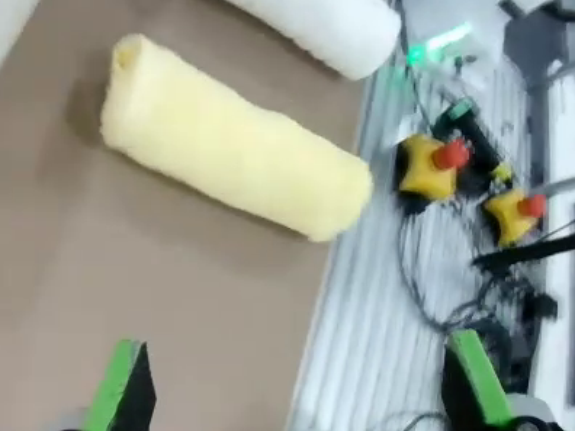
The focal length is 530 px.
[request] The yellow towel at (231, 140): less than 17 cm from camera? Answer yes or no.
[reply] No
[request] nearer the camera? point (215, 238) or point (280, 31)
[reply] point (215, 238)
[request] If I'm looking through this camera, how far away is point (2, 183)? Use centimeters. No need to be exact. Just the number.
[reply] 32
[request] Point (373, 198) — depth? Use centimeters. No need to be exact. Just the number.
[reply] 73
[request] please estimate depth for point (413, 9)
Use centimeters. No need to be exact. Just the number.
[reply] 85
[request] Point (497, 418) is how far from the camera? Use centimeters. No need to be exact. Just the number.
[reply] 11
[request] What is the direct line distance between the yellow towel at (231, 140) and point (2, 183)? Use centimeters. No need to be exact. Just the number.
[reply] 16
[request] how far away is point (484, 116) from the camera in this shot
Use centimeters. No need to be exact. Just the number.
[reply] 93
